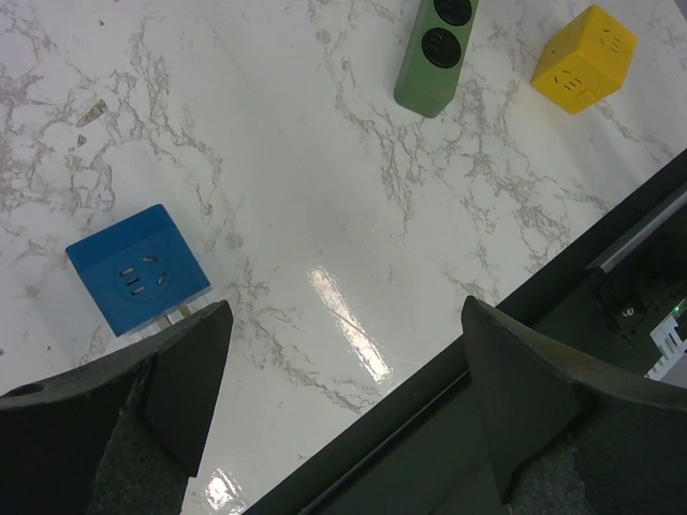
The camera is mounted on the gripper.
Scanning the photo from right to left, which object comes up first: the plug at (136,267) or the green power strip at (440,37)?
the green power strip
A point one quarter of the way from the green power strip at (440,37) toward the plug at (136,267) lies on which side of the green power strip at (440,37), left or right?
left
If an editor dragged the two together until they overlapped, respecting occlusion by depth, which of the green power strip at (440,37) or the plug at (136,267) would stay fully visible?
the plug
